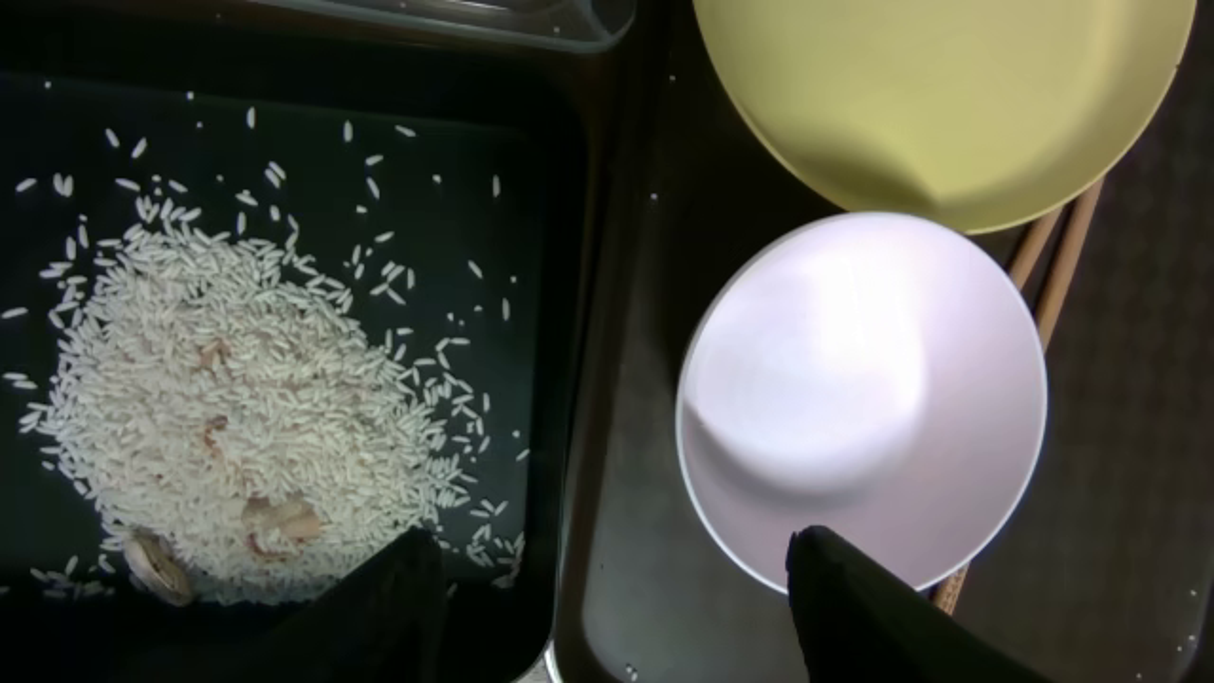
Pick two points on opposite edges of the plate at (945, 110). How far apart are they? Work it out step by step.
Actual size ≈ 15.0 cm
Edges: (742, 116), (1150, 116)
Apparent size = 1150 - 742 = 408 px
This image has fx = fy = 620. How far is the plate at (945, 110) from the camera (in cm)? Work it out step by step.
Distance = focal length · actual size / apparent size = 620 · 15.0 / 408 = 22.8 cm
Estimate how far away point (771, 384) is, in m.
0.226
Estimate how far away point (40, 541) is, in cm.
19.8
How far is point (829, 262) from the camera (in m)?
0.215
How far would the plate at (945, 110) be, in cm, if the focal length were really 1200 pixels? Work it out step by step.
Distance = focal length · actual size / apparent size = 1200 · 15.0 / 408 = 44.1 cm
